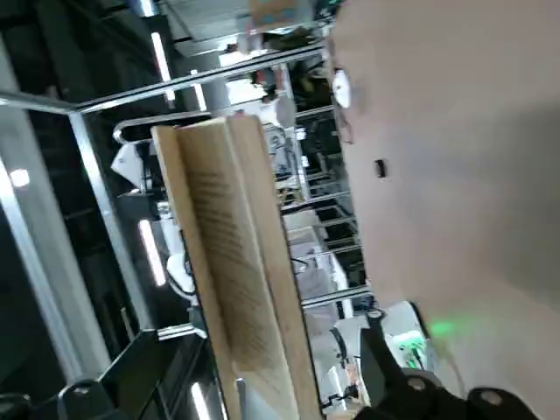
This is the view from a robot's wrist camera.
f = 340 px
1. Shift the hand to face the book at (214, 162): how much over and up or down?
0.038 m left, then 0.079 m up
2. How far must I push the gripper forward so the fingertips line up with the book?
0.091 m
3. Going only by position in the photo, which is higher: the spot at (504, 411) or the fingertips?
the fingertips
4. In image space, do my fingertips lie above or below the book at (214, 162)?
below
